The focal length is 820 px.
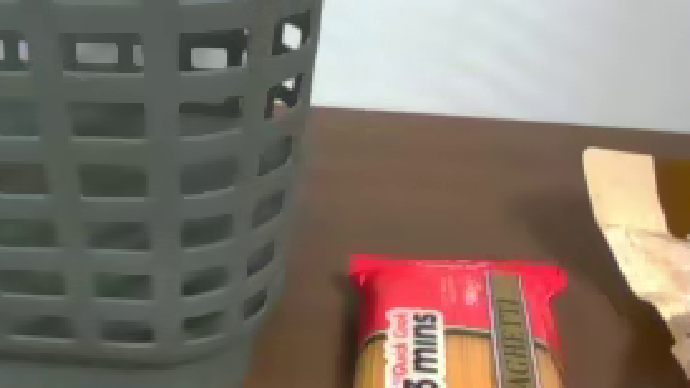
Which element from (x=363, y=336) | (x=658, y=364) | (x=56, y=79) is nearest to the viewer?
(x=56, y=79)

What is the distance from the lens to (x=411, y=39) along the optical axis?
606 millimetres

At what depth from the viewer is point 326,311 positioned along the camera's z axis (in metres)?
0.409

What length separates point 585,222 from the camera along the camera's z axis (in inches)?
19.79

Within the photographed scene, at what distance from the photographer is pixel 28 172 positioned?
10.15 inches

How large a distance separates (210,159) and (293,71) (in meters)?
0.039

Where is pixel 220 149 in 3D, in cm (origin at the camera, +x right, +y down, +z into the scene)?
(-4.1, -1.4, 26.2)

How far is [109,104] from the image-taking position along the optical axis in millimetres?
244

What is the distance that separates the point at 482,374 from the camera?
33.0 centimetres

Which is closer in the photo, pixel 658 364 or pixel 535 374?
pixel 535 374

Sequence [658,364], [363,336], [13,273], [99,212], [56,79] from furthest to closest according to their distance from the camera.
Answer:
[658,364], [363,336], [13,273], [99,212], [56,79]

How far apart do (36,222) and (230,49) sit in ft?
0.312

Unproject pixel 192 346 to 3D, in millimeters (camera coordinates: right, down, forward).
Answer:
(-59, 59, 311)

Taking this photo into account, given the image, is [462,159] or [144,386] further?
[462,159]

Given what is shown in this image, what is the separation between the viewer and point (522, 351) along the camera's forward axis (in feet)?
1.125

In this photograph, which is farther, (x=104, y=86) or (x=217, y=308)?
(x=217, y=308)

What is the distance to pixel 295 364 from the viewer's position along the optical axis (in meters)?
0.373

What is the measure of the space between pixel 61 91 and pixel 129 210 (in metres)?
0.047

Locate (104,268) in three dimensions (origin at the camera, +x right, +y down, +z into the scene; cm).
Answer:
(-8.5, 2.6, 28.1)

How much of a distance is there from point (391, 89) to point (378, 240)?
0.189 meters

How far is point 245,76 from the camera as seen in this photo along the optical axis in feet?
0.823

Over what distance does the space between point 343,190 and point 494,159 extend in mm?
115

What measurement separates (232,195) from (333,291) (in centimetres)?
15.9
